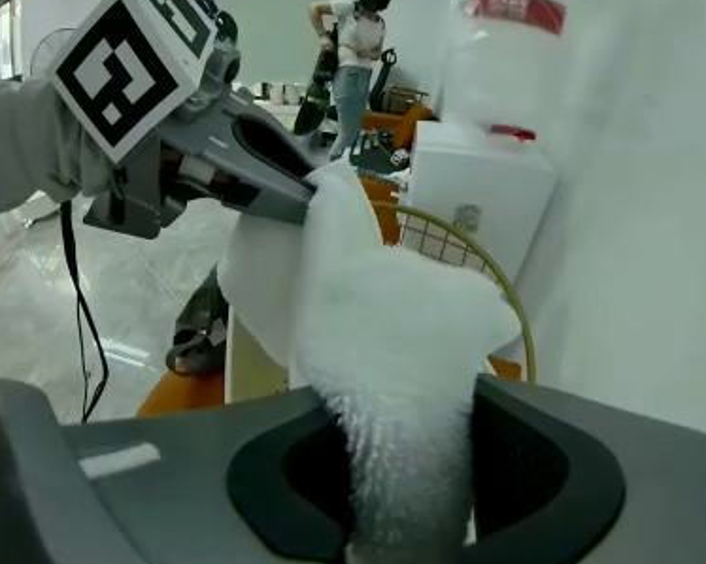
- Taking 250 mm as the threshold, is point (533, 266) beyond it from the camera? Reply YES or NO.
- YES
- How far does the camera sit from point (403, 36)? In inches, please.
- It's 90.2 in away.
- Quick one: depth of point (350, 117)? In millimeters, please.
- The depth is 1704 mm.
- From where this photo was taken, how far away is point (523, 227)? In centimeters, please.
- It's about 48.7 cm away.
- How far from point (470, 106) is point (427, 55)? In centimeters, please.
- Roughly 285.3 cm in a straight line.
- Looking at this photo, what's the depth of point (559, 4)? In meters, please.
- 0.242 m from the camera.
